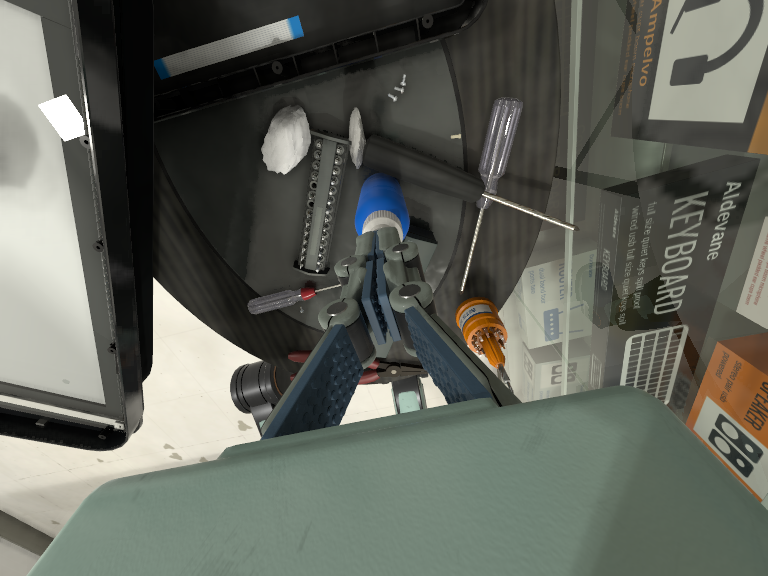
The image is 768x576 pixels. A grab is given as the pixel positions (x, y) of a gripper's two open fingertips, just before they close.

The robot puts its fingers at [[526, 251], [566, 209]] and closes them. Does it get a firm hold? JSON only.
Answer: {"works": false, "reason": "off_balance"}

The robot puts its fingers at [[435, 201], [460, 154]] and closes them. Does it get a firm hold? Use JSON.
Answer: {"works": true}

